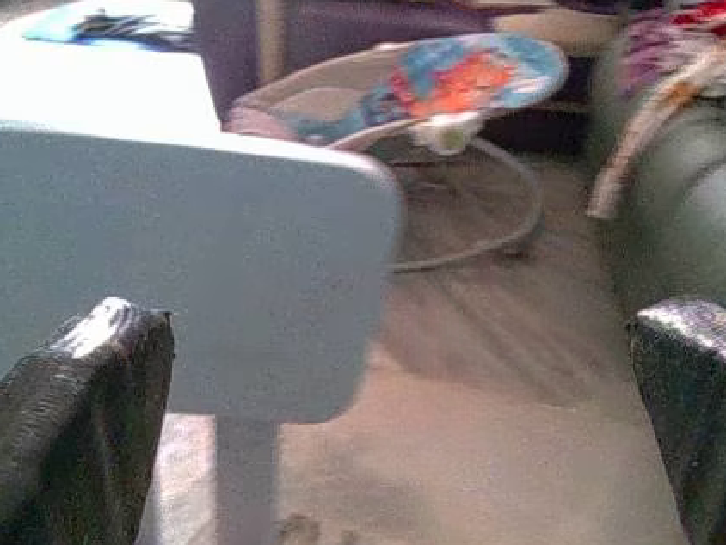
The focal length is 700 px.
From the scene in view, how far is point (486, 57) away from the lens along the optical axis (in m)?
1.480

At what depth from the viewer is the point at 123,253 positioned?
1.382ft

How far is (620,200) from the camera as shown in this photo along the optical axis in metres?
1.201

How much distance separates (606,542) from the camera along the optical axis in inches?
37.17

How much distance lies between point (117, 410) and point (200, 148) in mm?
333

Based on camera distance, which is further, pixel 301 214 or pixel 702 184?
pixel 702 184

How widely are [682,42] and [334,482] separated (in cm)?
91.0

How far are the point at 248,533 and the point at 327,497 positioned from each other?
0.461m

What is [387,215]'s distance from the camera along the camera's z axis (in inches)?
15.90

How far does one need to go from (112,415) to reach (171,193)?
34.3cm

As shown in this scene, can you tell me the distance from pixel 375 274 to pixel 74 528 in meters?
0.354

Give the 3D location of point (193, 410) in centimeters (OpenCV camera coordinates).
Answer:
(-11.6, 9.5, 47.6)

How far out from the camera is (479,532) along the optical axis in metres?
0.944

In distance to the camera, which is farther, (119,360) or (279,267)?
(279,267)

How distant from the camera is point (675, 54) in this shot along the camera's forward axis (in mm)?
1163

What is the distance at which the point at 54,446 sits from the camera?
6.3 centimetres

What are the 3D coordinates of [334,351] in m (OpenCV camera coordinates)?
(-0.018, 0.051, 0.447)

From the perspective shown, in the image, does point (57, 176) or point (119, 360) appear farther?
point (57, 176)

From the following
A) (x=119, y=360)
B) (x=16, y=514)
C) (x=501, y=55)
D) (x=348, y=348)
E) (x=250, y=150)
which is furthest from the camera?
(x=501, y=55)

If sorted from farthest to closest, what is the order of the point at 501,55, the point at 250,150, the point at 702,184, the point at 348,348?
the point at 501,55 → the point at 702,184 → the point at 348,348 → the point at 250,150

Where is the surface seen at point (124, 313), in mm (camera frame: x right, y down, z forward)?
(-30, 5, 87)

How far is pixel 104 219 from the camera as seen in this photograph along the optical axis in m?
0.412

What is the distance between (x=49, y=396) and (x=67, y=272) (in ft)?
1.284
